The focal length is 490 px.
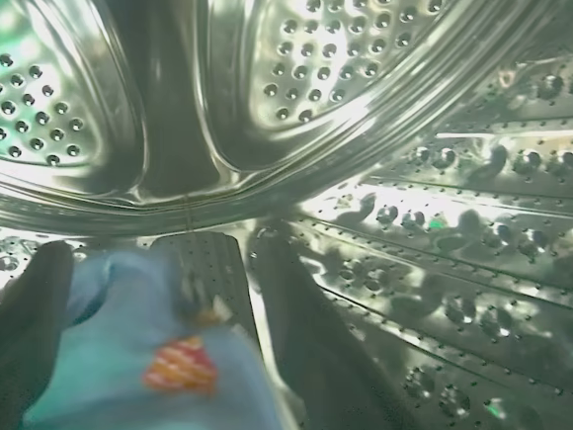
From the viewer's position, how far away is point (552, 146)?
26.5 centimetres

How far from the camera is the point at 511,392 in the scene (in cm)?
23.2

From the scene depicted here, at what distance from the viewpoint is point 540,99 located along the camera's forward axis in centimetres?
27.4

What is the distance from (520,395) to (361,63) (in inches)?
7.44

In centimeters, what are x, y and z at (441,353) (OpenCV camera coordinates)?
(7.1, 6.5, 25.7)

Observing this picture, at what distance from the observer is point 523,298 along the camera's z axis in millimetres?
254

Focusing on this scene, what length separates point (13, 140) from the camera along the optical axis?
276 mm

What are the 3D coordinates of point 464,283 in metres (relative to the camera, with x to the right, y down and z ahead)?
(0.087, 0.033, 0.270)

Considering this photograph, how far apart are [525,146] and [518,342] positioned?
99 millimetres

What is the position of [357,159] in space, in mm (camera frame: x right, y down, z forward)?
(45, -37, 334)

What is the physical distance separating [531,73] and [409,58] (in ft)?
0.206

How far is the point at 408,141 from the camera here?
321 mm

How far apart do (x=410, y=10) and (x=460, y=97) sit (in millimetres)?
58

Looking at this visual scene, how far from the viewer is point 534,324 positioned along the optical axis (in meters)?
0.245

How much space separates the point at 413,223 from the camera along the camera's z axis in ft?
0.991

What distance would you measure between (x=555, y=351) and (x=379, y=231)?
0.106 m

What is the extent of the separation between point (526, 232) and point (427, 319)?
0.063 metres

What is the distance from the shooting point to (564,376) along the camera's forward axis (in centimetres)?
22.7
